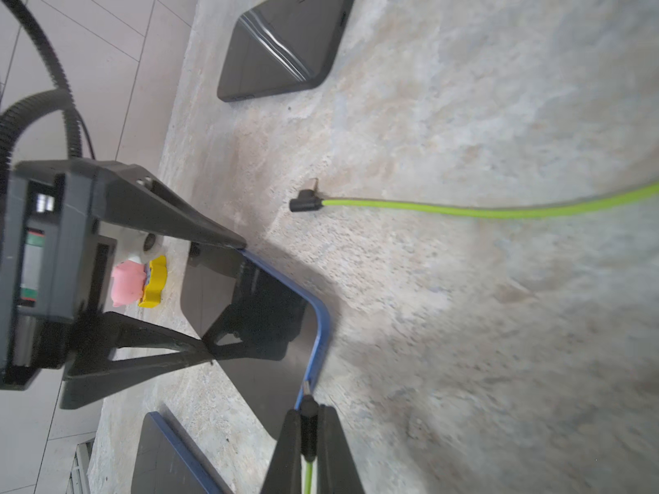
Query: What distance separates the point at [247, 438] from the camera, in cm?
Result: 15.5
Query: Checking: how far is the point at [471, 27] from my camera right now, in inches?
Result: 4.8
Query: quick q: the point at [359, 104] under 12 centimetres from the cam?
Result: no
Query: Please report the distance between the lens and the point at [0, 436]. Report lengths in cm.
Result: 33.0
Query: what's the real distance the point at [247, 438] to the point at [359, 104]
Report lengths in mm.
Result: 188
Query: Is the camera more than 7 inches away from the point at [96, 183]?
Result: no
